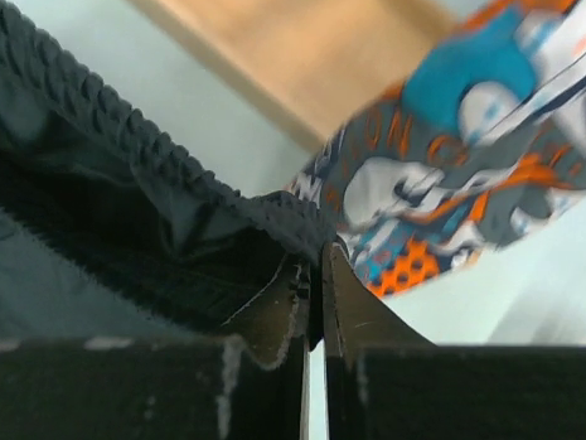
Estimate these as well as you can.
The spot at (442, 27) is how far from the camera? Answer: The depth is 57.4 centimetres.
Which is at a greater distance from the camera, the spot at (565, 18) or the spot at (542, 100)? Answer: It would be the spot at (542, 100).
is the spot at (499, 158) nearer to camera compared to the spot at (261, 168)
Return a boolean. Answer: True
What's the z-distance of the spot at (313, 238) from the camera? Answer: About 13.8 centimetres.
Between the spot at (470, 240) and the spot at (442, 27), what's the distance? Answer: I get 31.7 centimetres.
Estimate the distance between the camera and the spot at (470, 240). Answer: Estimated at 38.2 centimetres.
